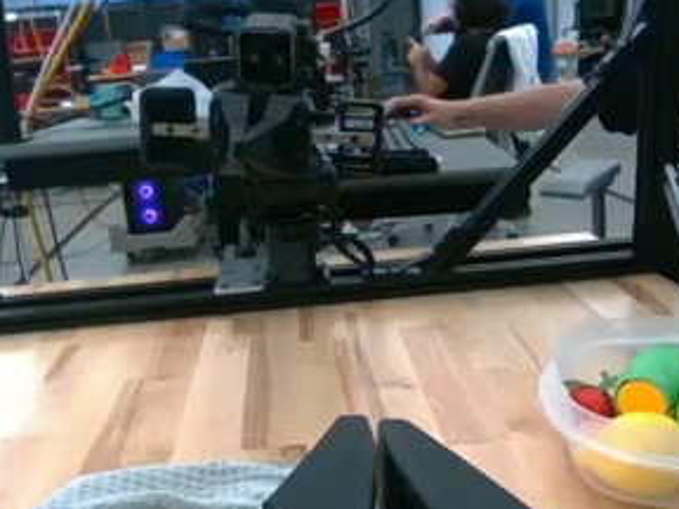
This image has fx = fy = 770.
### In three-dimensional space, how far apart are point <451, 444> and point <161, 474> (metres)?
about 0.186 metres

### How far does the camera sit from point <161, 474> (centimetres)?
about 42.1 centimetres

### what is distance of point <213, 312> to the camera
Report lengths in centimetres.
about 75.7 centimetres

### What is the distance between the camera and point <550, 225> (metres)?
about 0.876 metres

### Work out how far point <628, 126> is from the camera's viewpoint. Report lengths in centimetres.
about 81.1 centimetres

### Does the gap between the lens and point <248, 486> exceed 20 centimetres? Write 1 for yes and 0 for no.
1

